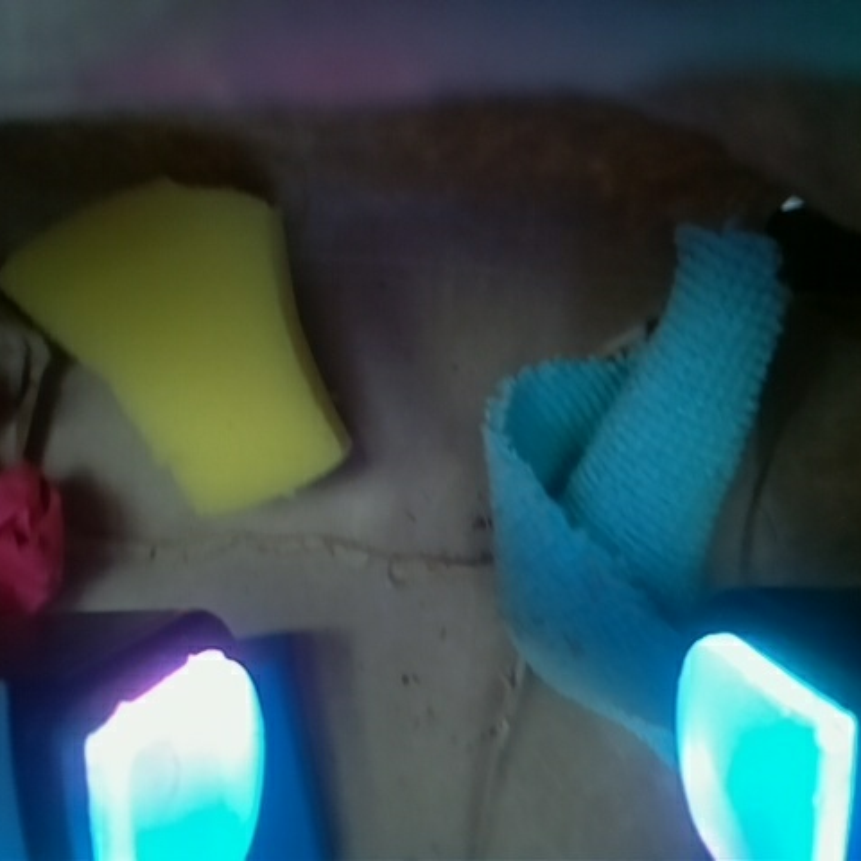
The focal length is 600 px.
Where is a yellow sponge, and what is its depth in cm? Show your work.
Location: (182, 339)
Opposite edges: (98, 203), (332, 469)
Apparent size = √((332 - 98)² + (469 - 203)²) = 354 px
Real size ≈ 5.7 cm
Depth = focal length · real size / apparent size = 600 · 5.7 / 354 = 9.7 cm
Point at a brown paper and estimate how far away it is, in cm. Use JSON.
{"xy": [13, 368], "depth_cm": 10.8}
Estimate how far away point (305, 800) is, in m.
0.12
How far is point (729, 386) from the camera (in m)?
0.08
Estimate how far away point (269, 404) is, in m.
0.10
